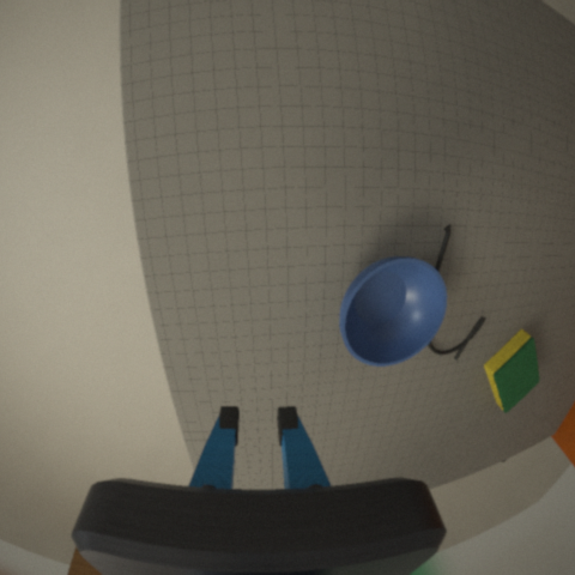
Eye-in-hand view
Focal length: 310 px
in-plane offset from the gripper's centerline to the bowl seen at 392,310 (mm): 118 to the right, 3 up
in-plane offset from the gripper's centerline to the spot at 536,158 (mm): 279 to the right, 161 up
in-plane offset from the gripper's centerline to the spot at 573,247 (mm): 395 to the right, 76 up
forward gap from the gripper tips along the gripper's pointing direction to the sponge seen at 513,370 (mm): 97
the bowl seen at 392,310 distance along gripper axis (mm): 112
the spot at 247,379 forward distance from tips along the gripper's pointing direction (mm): 114
